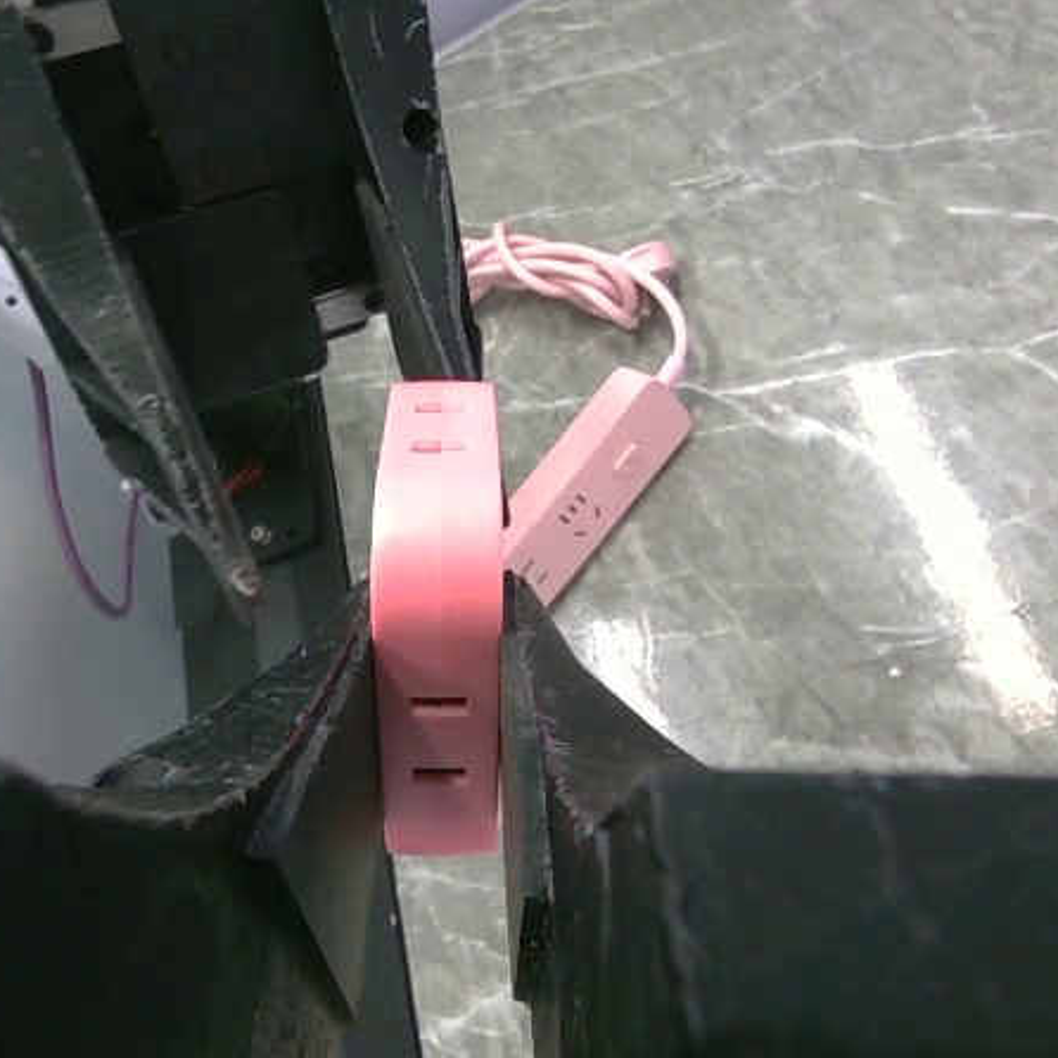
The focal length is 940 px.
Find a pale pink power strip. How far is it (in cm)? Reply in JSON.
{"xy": [437, 523], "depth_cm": 11.7}
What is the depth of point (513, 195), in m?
0.596
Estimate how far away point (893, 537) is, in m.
0.412
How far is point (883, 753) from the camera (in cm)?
38.3
